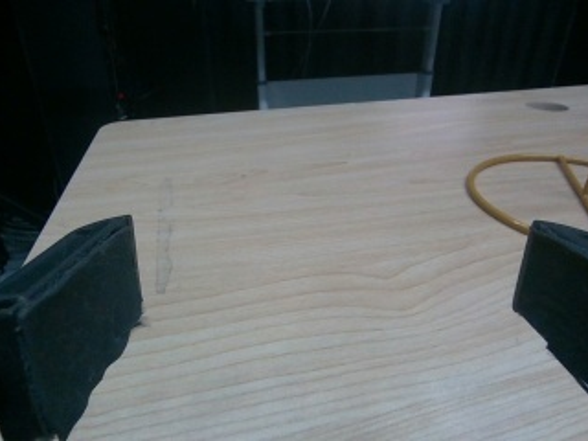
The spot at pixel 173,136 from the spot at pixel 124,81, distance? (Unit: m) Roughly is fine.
1.62
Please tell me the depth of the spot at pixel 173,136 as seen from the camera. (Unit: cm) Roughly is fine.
43
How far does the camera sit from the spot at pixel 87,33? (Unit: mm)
1129
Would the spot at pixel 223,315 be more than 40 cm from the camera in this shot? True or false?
False
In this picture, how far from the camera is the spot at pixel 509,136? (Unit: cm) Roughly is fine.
42
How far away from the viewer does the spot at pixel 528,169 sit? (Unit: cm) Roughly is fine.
34
